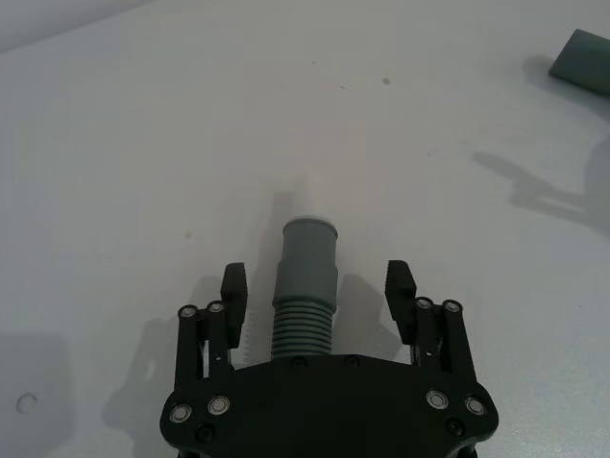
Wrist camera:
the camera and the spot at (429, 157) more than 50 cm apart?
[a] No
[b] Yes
[a] No
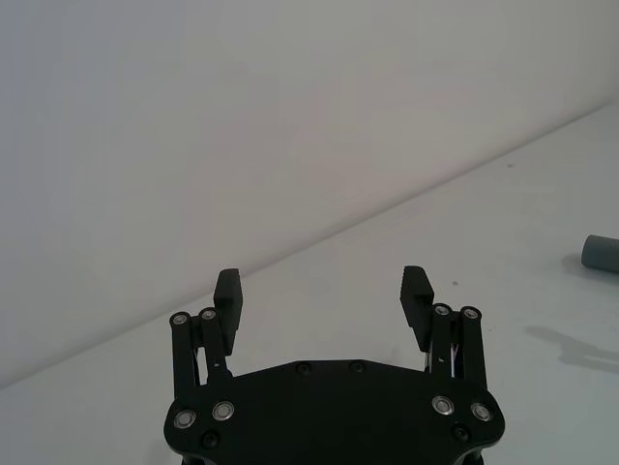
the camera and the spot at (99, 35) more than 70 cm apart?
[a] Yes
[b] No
[b] No
